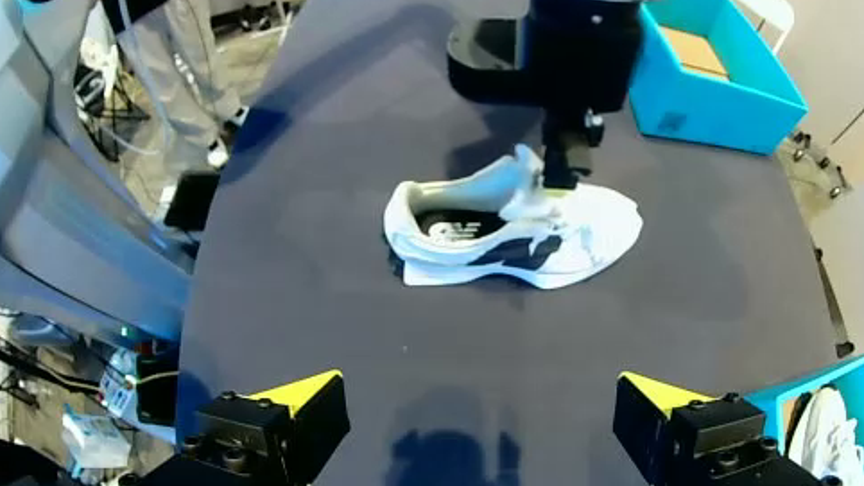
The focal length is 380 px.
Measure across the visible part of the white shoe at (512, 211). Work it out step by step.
True size ≈ 12.7 cm
Edges: (511, 274), (514, 154)
Size in the image = √((514 - 511)² + (274 - 154)²) = 120 px
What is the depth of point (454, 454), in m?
0.346
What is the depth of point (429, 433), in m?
0.354
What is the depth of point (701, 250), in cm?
46.4
